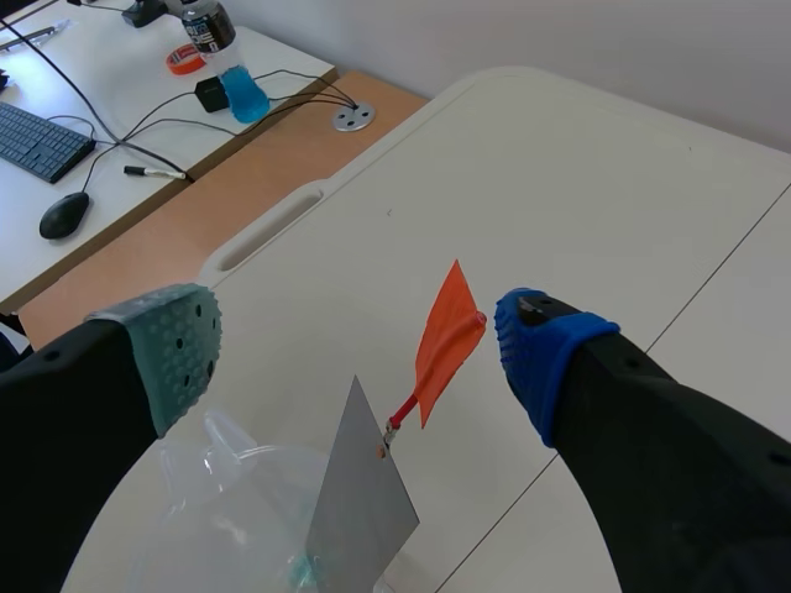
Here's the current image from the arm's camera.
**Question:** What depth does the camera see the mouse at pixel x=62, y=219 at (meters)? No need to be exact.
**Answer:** Around 0.79 m.

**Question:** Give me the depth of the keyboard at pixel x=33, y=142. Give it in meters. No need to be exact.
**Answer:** Around 0.97 m.

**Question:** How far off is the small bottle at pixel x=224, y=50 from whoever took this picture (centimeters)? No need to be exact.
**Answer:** Around 77 cm.

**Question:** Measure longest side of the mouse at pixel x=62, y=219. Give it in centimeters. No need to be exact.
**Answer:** Around 10 cm.

